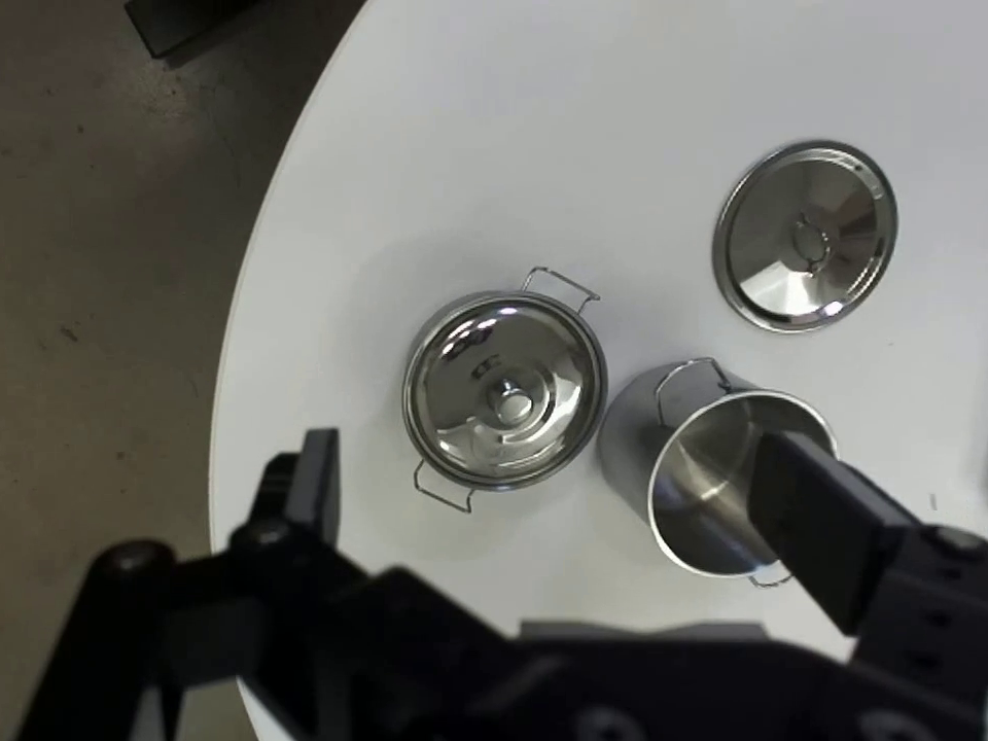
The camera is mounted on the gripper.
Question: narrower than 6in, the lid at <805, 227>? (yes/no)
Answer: yes

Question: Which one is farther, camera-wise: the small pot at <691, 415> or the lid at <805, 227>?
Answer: lid

